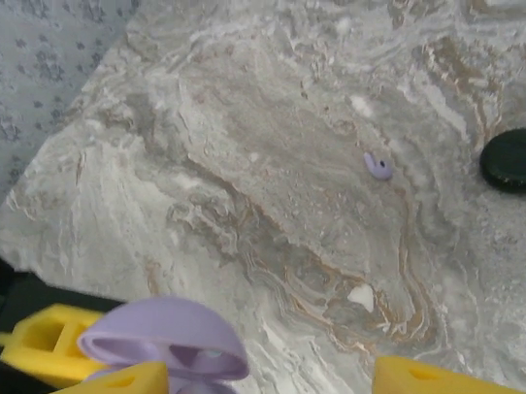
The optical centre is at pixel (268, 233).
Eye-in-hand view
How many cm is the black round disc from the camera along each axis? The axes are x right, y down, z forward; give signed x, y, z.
(17.6, -5.2, 26.1)
